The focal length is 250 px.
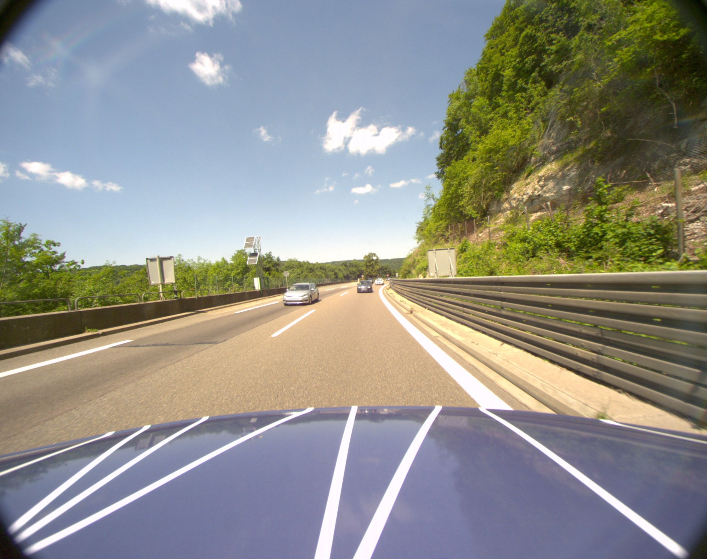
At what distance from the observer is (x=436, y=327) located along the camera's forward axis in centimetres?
765

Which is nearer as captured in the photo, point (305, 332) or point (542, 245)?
point (305, 332)

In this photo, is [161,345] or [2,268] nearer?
[161,345]

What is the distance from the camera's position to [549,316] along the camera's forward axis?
3747mm

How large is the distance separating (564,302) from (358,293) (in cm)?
2410

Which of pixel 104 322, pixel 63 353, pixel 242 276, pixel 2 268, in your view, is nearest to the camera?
pixel 63 353

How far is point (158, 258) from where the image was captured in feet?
37.9

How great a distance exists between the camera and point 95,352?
6475mm

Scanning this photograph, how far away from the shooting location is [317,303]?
1789 centimetres

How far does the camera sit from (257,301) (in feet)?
66.8

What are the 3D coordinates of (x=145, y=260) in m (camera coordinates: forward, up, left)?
(11.44, 1.00, 9.64)

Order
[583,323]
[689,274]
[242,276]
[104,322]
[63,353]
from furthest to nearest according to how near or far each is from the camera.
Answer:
1. [242,276]
2. [104,322]
3. [63,353]
4. [689,274]
5. [583,323]

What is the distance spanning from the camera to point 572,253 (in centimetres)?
791

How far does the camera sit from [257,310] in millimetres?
14792

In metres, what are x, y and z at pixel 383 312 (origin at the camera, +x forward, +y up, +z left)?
(12.06, -1.47, -1.39)

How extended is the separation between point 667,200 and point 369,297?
53.7 ft

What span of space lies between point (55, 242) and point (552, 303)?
1125 inches

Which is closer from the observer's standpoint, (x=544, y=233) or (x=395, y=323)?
(x=395, y=323)

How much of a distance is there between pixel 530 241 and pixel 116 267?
22.3 metres

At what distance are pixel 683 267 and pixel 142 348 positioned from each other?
484 inches

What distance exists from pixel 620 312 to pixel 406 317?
26.0ft

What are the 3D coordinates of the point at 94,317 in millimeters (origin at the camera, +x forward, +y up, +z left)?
(8094, -1149, 8500)

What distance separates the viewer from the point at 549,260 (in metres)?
8.28
